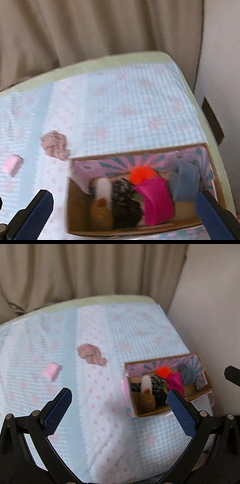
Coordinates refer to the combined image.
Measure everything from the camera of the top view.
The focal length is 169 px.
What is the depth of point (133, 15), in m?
0.605
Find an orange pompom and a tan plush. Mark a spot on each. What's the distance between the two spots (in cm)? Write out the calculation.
Orange pompom: at (142, 173), depth ≈ 36.0 cm
Tan plush: at (101, 213), depth ≈ 32.1 cm
Gap in the image plane ≈ 11.6 cm
Depth gap = 36.0 − 32.1 = 3.9 cm
Straight-line distance = √(gap in the image plane² + depth gap²) = √(11.6² + 3.9²) = 12.2 cm
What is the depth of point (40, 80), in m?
0.720
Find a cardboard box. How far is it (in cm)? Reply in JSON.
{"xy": [79, 209], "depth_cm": 33.0}
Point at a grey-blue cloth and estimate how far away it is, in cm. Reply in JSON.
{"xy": [184, 182], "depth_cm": 31.7}
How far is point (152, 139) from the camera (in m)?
0.450
